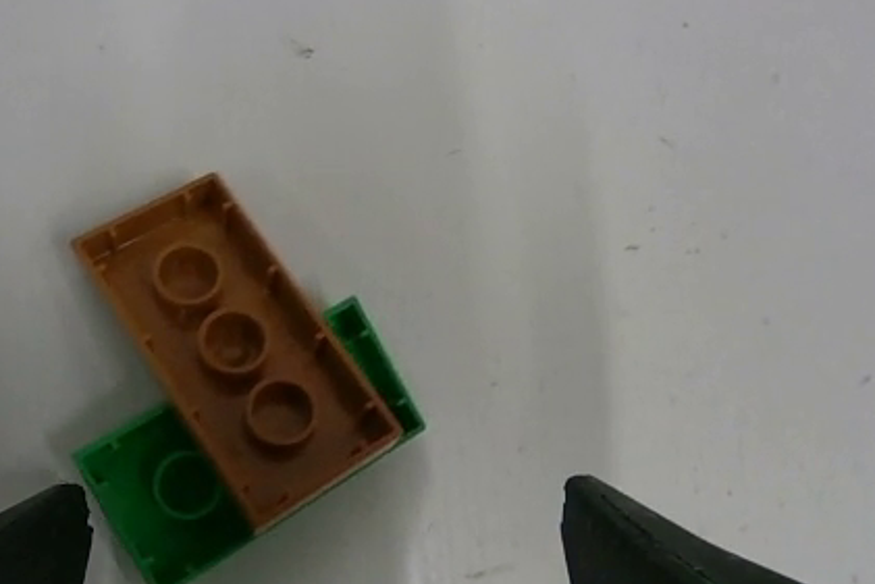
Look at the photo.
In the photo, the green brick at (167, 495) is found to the left of the gripper.
